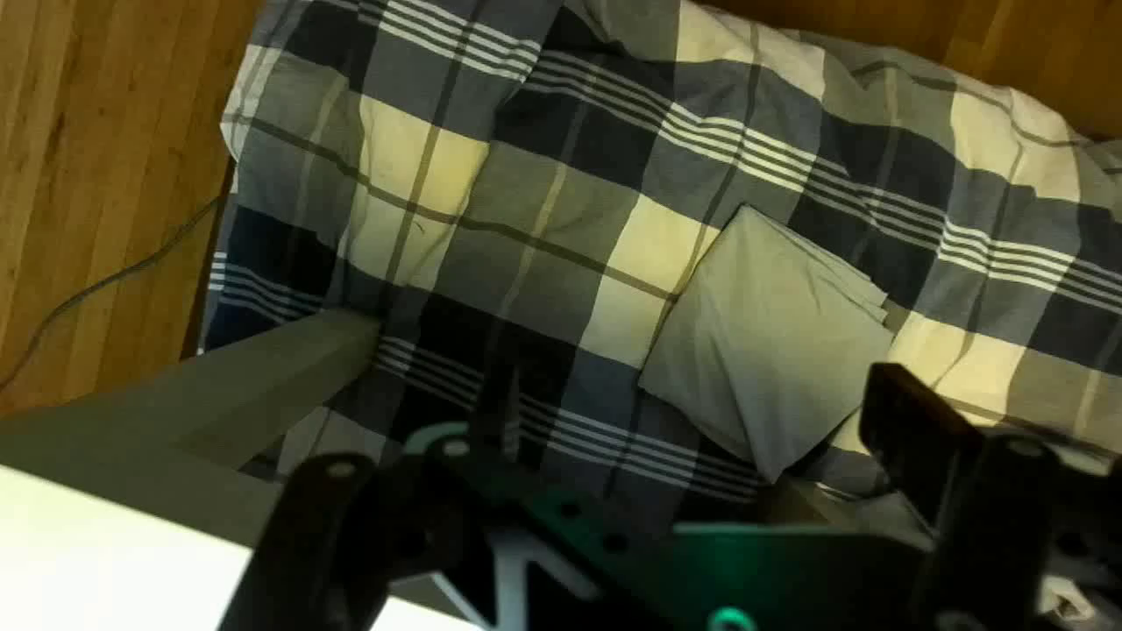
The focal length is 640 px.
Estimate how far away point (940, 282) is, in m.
0.601
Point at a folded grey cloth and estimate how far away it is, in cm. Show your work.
Position in the image: (770, 342)
Edges: (708, 436), (832, 257)
Span in the image = √((832 - 708)² + (436 - 257)²) = 218 px
True span ≈ 19.7 cm
Depth = focal length × true span / span in the image = 640 × 19.7 / 218 = 57.8 cm
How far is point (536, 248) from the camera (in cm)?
56.1
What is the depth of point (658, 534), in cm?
60.7
